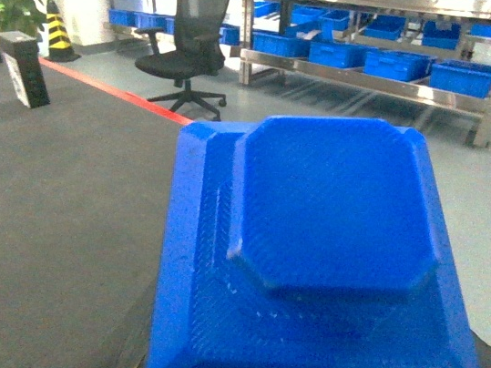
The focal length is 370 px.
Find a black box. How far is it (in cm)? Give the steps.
Position in the image: (25, 67)
Opposite edges: (15, 31), (32, 108)
Apparent size = √((32 - 15)² + (108 - 31)²) = 79 px
Real size ≈ 15.3 cm
Distance = focal length · real size / apparent size = 370 · 15.3 / 79 = 71.7 cm
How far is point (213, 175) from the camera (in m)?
0.068
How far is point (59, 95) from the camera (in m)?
0.833
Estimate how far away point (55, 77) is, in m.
0.937
